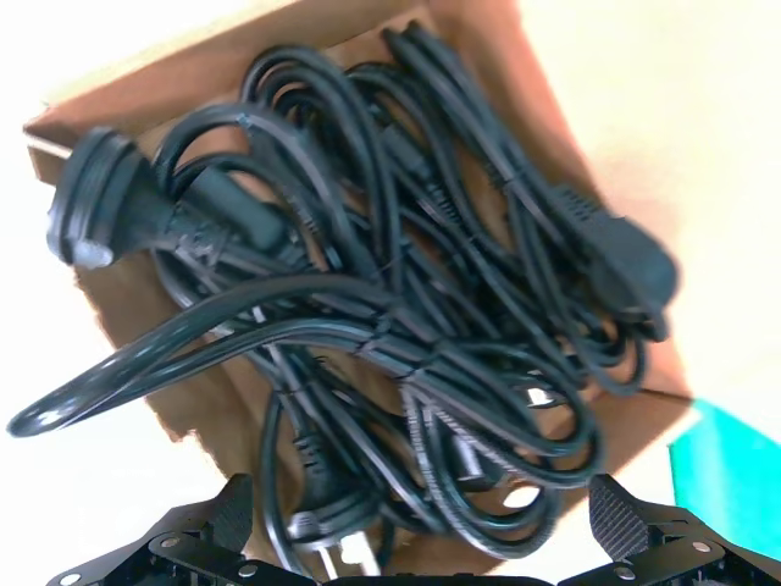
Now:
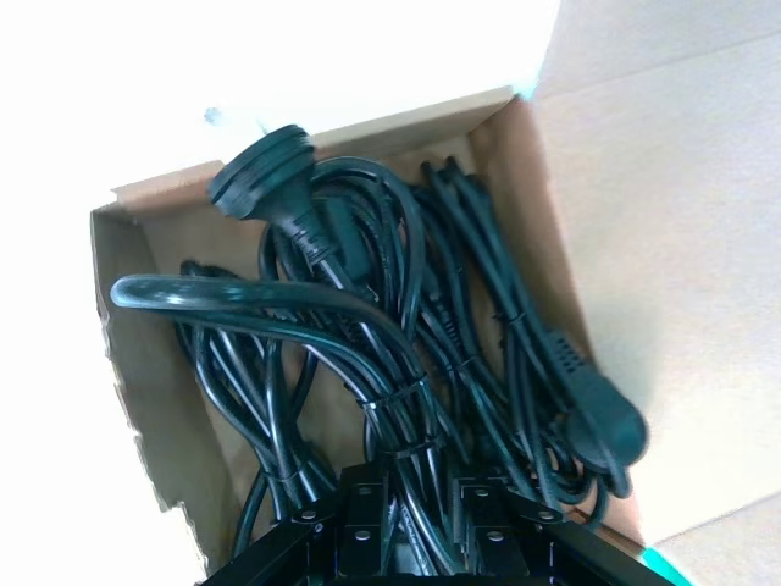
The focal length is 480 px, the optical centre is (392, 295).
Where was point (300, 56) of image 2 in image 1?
out of view
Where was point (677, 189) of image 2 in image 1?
out of view
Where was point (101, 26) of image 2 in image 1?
out of view
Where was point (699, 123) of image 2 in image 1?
out of view
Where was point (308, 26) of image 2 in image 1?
out of view
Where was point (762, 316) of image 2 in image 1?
out of view
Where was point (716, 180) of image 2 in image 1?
out of view
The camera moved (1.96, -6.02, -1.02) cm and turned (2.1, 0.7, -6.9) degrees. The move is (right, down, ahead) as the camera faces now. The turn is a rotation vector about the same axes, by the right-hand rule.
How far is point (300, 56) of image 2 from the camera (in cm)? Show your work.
Match in image 1: out of view, so can't triangulate
Depth by eye ≈ 24.0 cm
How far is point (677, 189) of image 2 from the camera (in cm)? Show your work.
Match in image 1: out of view, so can't triangulate
Depth by eye ≈ 22.9 cm
